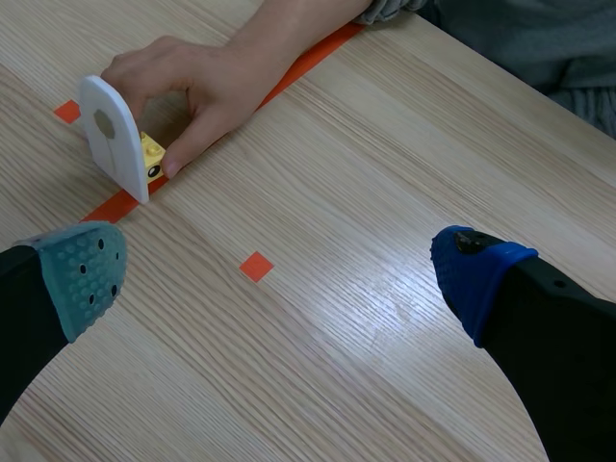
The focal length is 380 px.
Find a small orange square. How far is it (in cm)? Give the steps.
Position in the image: (257, 265)
Opposite edges: (248, 275), (265, 258)
Size in pixels = √((265 − 248)² + (275 − 258)²) = 24 px
Real size ≈ 2.0 cm
Distance from the camera = focal length × real size / size in pixels = 380 × 2.0 / 24 = 31.7 cm
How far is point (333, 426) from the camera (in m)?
0.27
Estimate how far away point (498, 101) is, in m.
0.45
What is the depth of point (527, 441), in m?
0.29
